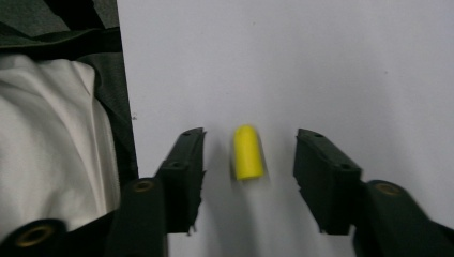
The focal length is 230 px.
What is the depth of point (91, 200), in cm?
20.0
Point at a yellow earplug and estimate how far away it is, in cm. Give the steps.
Pixel: (247, 157)
Opposite edges: (235, 152), (259, 151)
Span in the image = √((259 - 235)² + (152 - 151)²) = 24 px
Physical span ≈ 1.1 cm
Depth = focal length · physical span / span in the image = 230 · 1.1 / 24 = 10.5 cm
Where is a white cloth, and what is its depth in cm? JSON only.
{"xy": [59, 175], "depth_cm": 19.2}
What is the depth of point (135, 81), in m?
0.13
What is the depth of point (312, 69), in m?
0.12
